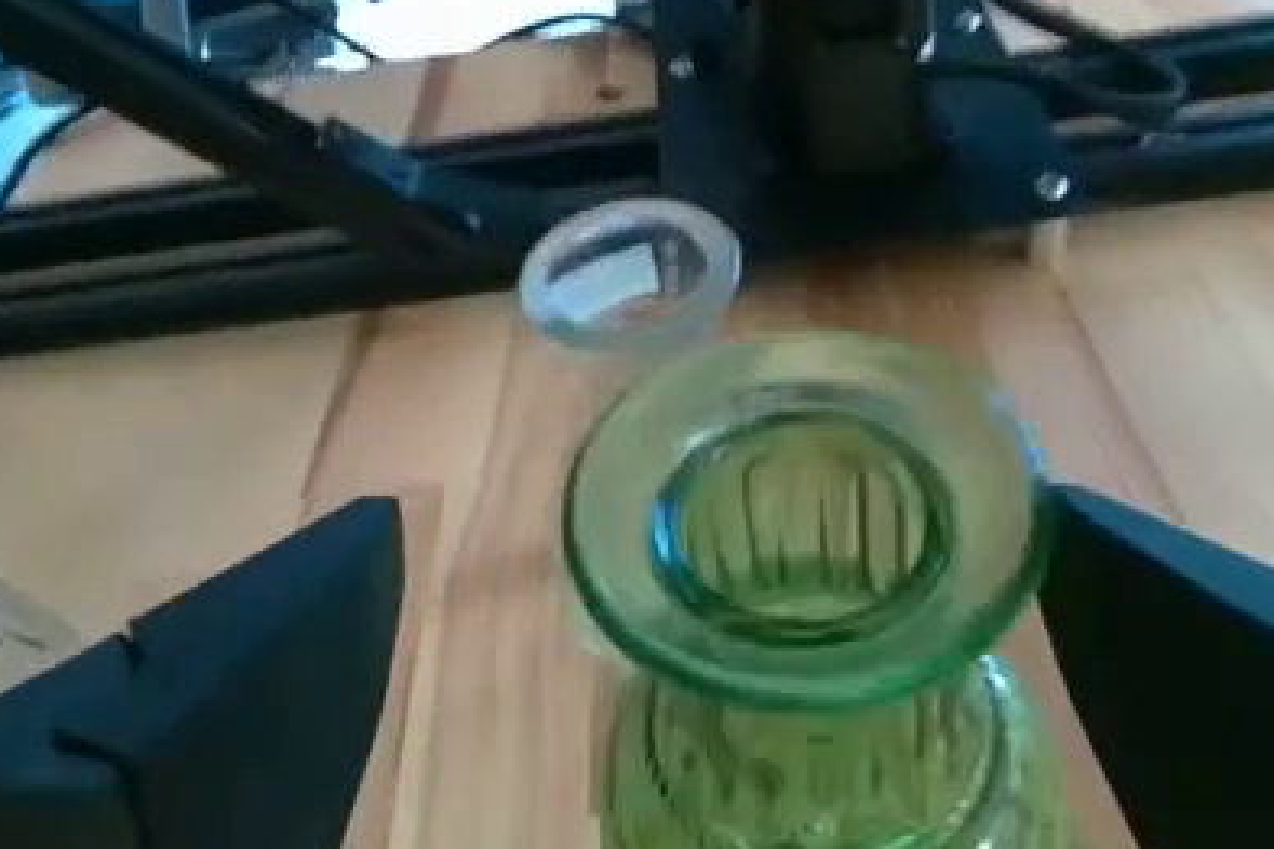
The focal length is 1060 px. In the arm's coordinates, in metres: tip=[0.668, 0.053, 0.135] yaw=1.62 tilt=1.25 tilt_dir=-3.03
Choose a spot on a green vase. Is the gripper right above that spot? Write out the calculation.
Green vase: pixel (799, 526)
Where the gripper would land: (723, 536)
Offset right in the picture ≈ 0.008 m
Offset up in the picture ≈ -0.003 m
Picture right, in the arm's axes = (cos(yaw), sin(yaw)) = (cos(1.62), sin(1.62)) = (-0.049, 0.999)
Picture up, in the arm's axes = (-sin(yaw), cos(yaw)) = (-0.999, -0.049)
Move = offset right × picture right + offset up × picture up = 0.008 × (-0.049, 0.999) + (-0.003) × (-0.999, -0.049) = (0.003, 0.008) m
Target = tip + move = (0.668, 0.053) + (0.003, 0.008) = (0.671, 0.061) m
Length of the move = √(0.003² + 0.008²) = 0.009 m
Lined up (within 0.02 m)? 0.009 < 0.02, so yes
